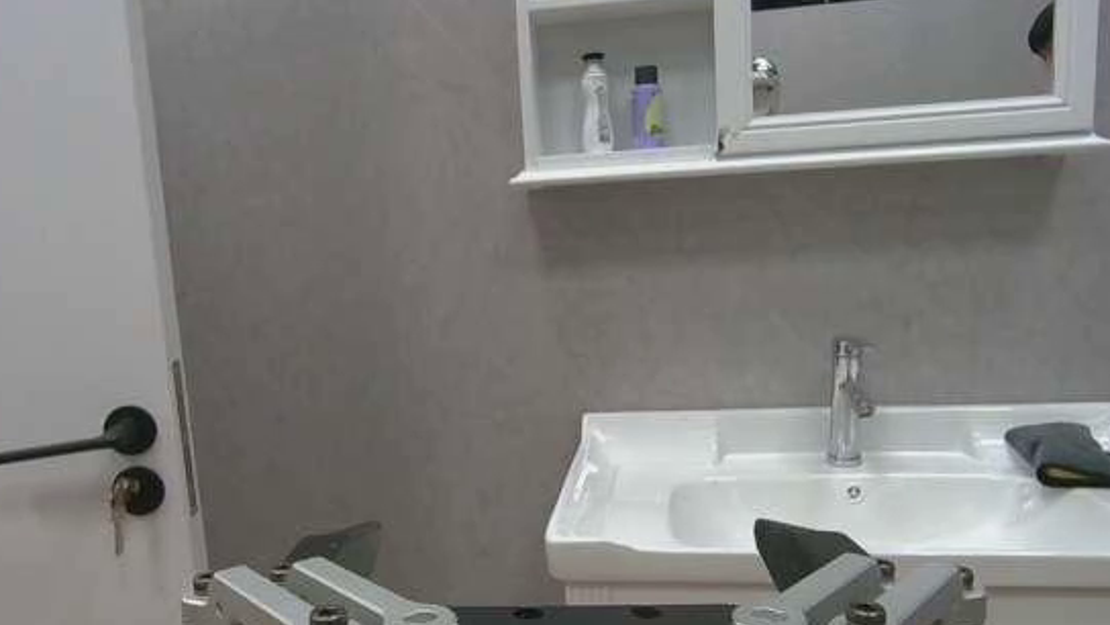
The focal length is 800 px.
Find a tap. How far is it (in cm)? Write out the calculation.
Position in the image: (847, 407)
Endpoints: (848, 466), (856, 340)
Apparent size = √((856 - 848)² + (466 - 340)²) = 126 px
Real size ≈ 18.9 cm
Distance = focal length × real size / apparent size = 800 × 18.9 / 126 = 120.0 cm
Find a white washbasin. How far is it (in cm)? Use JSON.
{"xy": [662, 499], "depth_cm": 106.9}
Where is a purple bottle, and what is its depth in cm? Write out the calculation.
Position in the image: (649, 101)
Endpoints: (649, 66), (649, 148)
Apparent size = 148 - 66 = 82 px
Real size ≈ 11.6 cm
Distance = focal length × real size / apparent size = 800 × 11.6 / 82 = 113.2 cm
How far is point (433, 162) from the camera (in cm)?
127.5
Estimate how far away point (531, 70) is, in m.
1.139
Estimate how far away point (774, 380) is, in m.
1.240
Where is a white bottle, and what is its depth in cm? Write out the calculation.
Position in the image: (598, 135)
Endpoints: (597, 54), (597, 154)
Apparent size = 154 - 54 = 100 px
Real size ≈ 14.5 cm
Distance = focal length × real size / apparent size = 800 × 14.5 / 100 = 116.0 cm
